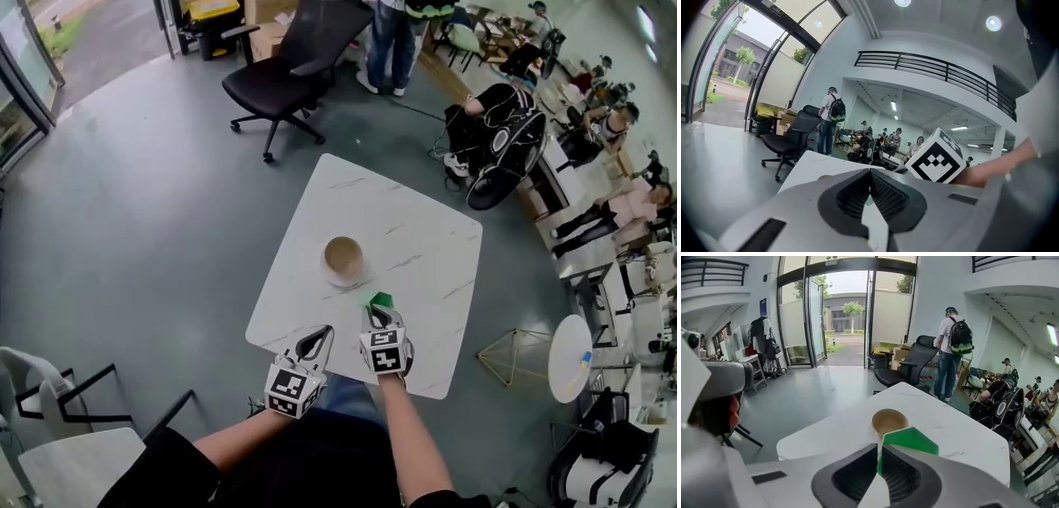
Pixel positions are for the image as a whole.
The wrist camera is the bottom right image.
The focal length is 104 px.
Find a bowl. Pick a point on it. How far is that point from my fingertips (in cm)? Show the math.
Where the fingertips would meet: at (875, 441), depth ≈ 10.7 cm
Bowl: at (888, 420), depth ≈ 36.6 cm
Forward = object depth − fingertip depth = 36.6 − 10.7 = 25.9 cm
Right of the fingertips ≈ 3.3 cm
Down from the fingertips ≈ 4.7 cm
Straight-line distance = √(forward² + right² + down²) = √(25.9² + 3.3² + 4.7²) = 26.5 cm
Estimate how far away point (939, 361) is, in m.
1.607
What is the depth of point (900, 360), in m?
2.086
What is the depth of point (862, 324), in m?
2.410
